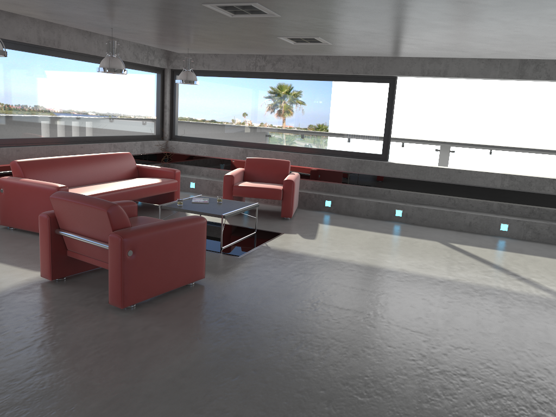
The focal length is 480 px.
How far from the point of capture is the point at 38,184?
5.88 meters

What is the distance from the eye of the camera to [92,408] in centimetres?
272

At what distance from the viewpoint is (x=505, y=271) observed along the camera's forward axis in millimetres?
5832

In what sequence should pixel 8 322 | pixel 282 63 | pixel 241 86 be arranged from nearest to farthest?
1. pixel 8 322
2. pixel 282 63
3. pixel 241 86

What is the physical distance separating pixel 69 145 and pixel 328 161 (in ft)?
14.8

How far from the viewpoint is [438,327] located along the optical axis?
13.4 feet

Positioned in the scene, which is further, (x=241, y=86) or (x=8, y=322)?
(x=241, y=86)

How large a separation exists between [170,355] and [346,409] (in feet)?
4.12

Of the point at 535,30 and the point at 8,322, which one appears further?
the point at 535,30

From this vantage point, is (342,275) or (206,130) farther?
(206,130)

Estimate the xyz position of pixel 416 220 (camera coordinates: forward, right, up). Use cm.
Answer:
(817, 235, -21)

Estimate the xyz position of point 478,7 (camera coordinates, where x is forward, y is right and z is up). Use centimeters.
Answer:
(392, 163, 163)

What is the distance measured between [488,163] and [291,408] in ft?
29.0

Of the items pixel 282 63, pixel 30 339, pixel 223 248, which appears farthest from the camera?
pixel 282 63

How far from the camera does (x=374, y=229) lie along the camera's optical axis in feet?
24.8

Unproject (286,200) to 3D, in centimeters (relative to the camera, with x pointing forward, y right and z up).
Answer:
(777, 14, 13)

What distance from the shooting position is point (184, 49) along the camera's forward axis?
802cm

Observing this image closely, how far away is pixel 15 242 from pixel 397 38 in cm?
508

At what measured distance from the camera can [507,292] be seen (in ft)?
16.6

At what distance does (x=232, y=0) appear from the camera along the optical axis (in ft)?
13.9

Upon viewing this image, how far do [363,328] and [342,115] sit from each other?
5.69 m

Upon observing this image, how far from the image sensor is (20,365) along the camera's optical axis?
122 inches

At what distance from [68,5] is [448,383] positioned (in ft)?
16.2
